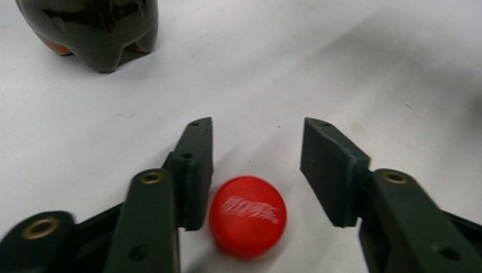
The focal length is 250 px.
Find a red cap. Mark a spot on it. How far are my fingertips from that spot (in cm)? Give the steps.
Where the fingertips would meet: pixel (263, 141), depth ≈ 11.2 cm
Red cap: pixel (247, 216), depth ≈ 9.5 cm
Forward = object depth - fingertip depth = 9.5 - 11.2 = -1.7 cm
Right of the fingertips ≈ -0.7 cm
Down from the fingertips ≈ 2.9 cm
Distance = sqrt(forward^2 + right^2 + down^2) = sqrt((-1.7)^2 + (-0.7)^2 + 2.9^2) = 3.4 cm
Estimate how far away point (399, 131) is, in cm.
14.8
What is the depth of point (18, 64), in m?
0.125
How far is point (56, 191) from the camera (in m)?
0.097
